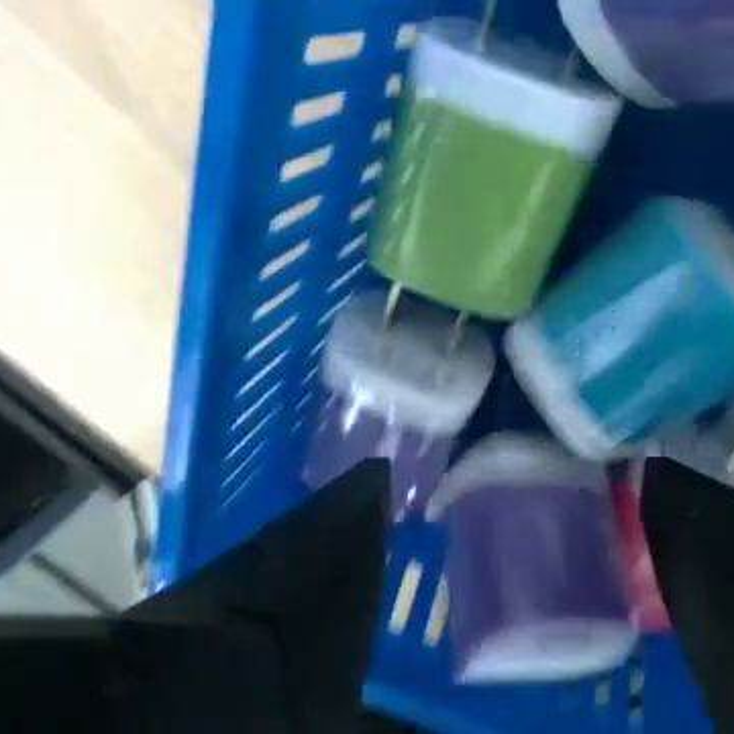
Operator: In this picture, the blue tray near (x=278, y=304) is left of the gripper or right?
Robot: Left
